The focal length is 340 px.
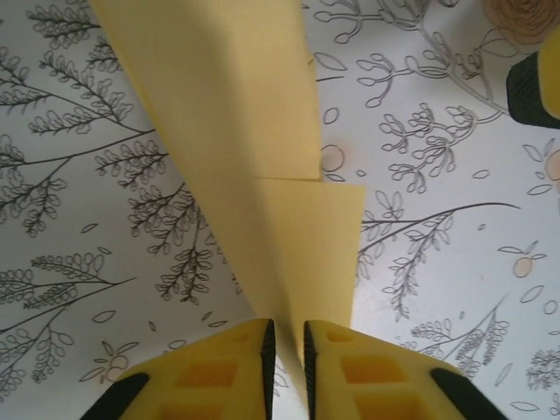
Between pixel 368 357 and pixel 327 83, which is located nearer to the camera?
pixel 368 357

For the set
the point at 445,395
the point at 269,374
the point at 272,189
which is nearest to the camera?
the point at 445,395

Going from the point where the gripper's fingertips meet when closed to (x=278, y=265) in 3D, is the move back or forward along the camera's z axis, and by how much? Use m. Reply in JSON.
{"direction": "forward", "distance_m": 0.019}

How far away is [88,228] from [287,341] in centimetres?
7.3

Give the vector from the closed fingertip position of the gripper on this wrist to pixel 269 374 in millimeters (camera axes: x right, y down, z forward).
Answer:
(-5, 9, -4)

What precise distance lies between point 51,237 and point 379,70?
0.379 feet

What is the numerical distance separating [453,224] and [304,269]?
5.8 cm

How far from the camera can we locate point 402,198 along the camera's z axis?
0.394 feet

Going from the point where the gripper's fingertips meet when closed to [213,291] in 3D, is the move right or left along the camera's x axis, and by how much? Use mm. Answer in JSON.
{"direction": "left", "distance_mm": 24}

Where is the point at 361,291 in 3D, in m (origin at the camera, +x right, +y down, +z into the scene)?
(0.028, 0.029, 0.120)

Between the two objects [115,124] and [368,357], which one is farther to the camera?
[115,124]

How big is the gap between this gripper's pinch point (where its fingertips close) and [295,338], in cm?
2.4

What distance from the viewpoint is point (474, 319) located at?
0.130 m

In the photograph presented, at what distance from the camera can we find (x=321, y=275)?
0.116 m

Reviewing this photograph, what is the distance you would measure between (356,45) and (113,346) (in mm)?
124

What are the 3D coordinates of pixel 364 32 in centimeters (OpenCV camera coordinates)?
(2.7, -5.9, 11.2)

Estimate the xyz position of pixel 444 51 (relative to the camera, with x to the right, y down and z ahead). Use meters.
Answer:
(0.057, -0.056, 0.119)

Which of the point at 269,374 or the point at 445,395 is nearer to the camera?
the point at 445,395

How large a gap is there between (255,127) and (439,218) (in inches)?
2.90

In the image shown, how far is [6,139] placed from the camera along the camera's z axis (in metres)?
0.094

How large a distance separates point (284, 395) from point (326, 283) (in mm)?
42

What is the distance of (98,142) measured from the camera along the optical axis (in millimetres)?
99

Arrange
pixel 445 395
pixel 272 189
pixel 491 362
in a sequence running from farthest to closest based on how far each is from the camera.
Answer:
pixel 491 362, pixel 272 189, pixel 445 395

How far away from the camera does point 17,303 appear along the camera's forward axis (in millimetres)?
98

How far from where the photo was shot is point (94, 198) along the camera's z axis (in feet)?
0.328

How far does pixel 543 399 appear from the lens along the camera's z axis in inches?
5.52

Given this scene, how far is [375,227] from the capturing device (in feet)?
0.390
